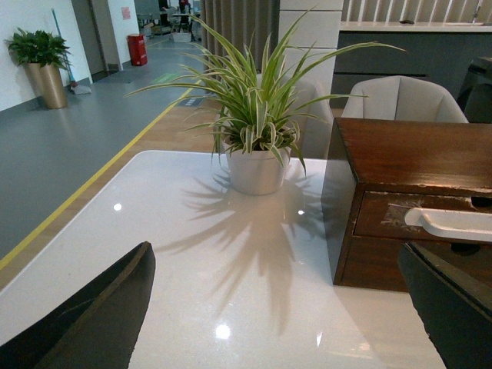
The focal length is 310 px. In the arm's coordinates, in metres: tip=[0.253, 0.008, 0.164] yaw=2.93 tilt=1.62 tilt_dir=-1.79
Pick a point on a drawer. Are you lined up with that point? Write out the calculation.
Drawer: at (383, 209)
Where the gripper would land, going straight down: below the image
Error right in the image ~ 0.186 m
Error up in the image ~ 0.279 m
Image right, in the arm's axes = (cos(yaw), sin(yaw)) = (cos(2.93), sin(2.93)) = (-0.978, 0.210)
Image up, in the arm's axes = (-sin(yaw), cos(yaw)) = (-0.210, -0.978)
Move = error right * image right + error up * image up = 0.186 * (-0.978, 0.210) + 0.279 * (-0.210, -0.978) = (-0.240, -0.234) m
New position = tip + move = (0.253, 0.008) + (-0.240, -0.234) = (0.013, -0.226) m
Length of the move = sqrt((-0.240)**2 + (-0.234)**2) = 0.335 m
Lined up (within 0.02 m)? 0.335 >= 0.02, so no
